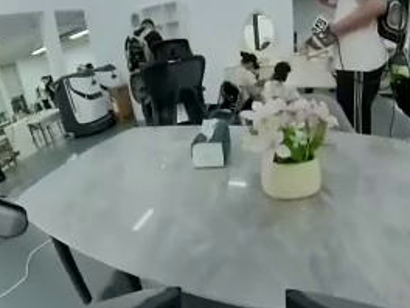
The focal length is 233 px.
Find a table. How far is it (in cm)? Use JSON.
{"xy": [255, 232], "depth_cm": 39.6}
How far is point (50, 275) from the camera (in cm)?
123.1
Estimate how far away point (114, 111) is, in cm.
387.5
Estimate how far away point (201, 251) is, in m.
0.37
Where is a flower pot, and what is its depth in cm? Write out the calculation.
Pixel: (292, 176)
Edges: (261, 176), (320, 176)
Span in the image = 320 - 261 = 59 px
Actual span ~ 11.7 cm
Distance from the camera = focal length * actual span / span in the image = 233 * 11.7 / 59 = 46.2 cm
